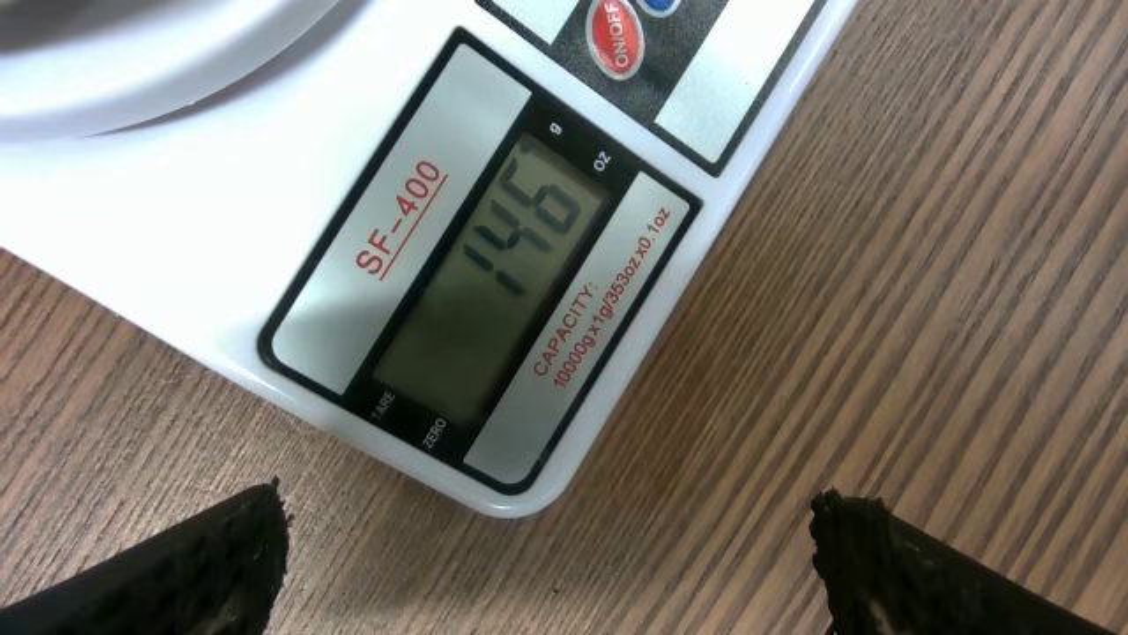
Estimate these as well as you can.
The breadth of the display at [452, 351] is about 2.0 centimeters.
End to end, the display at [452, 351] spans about 5.1 centimeters.
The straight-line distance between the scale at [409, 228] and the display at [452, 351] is 2.3 centimeters.
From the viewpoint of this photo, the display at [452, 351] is 10.4 centimeters away.
